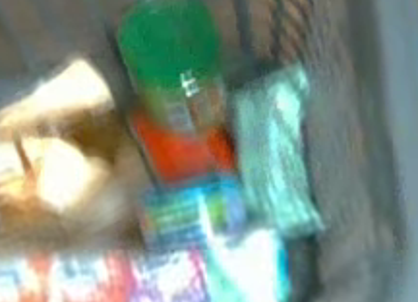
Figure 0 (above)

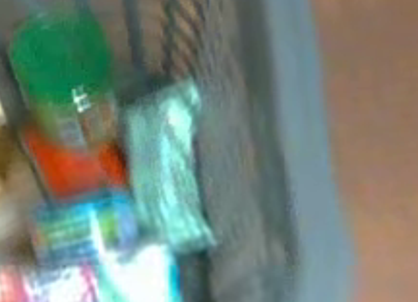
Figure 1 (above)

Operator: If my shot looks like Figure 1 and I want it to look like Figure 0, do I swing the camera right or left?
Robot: left
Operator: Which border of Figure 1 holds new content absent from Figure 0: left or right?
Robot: right
